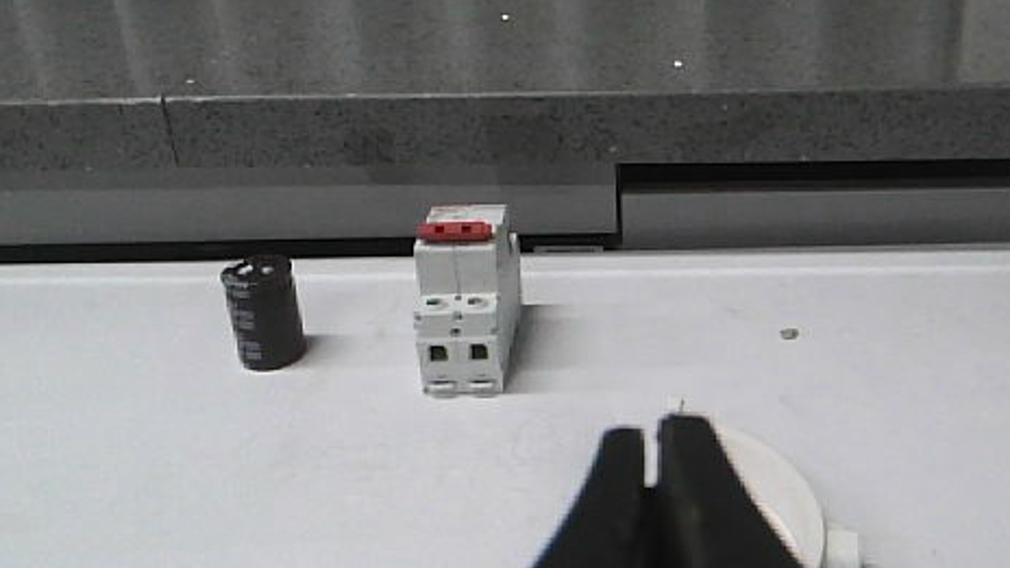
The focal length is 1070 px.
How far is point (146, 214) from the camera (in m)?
0.585
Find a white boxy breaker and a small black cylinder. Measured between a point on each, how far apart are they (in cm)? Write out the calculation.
White boxy breaker: pixel (466, 247), depth ~ 45.9 cm
Small black cylinder: pixel (262, 303), depth ~ 48.4 cm
Offset in the image plane ~ 9.9 cm
Depth offset = 48.4 - 45.9 = 2.5 cm
Total distance = sqrt(offset in the image plane**2 + depth offset**2) = sqrt(9.9**2 + 2.5**2) = 10.2 cm
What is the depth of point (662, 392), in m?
0.473
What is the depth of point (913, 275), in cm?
56.4
